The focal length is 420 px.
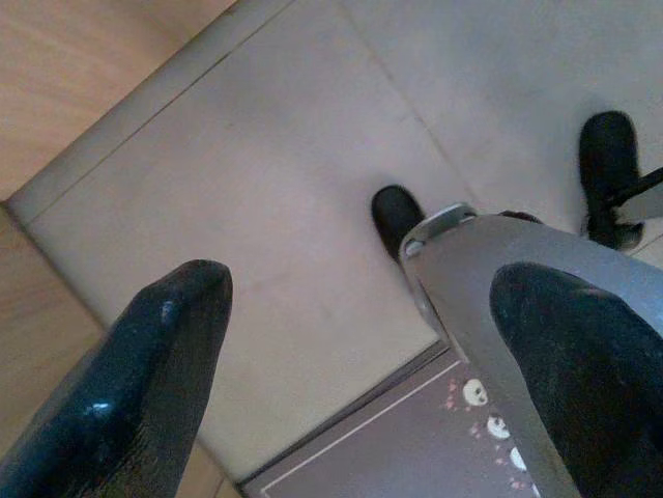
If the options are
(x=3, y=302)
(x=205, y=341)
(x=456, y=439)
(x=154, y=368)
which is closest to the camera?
(x=154, y=368)

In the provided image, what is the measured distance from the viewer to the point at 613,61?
1.903 feet

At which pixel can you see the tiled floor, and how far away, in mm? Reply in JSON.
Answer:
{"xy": [311, 206], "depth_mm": 623}

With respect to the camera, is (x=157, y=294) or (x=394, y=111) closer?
(x=157, y=294)

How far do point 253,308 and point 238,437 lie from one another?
0.217 metres

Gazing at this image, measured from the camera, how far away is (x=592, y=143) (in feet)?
1.892

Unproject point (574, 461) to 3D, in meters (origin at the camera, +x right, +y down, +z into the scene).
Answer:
(0.042, 0.037, 0.072)

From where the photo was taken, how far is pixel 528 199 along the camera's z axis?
1.989ft

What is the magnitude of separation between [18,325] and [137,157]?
276 mm

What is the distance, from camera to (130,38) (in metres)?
0.503

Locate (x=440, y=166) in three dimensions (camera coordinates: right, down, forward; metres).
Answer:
(0.154, -0.116, 0.607)

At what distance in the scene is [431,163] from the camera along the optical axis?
60.7 centimetres

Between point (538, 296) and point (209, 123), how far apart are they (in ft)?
1.979

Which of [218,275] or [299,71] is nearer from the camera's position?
[218,275]

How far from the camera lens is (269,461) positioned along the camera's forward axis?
683 millimetres

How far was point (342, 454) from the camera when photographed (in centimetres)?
66.6

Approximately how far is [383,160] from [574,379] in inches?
22.01

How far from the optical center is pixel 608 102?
0.587 meters
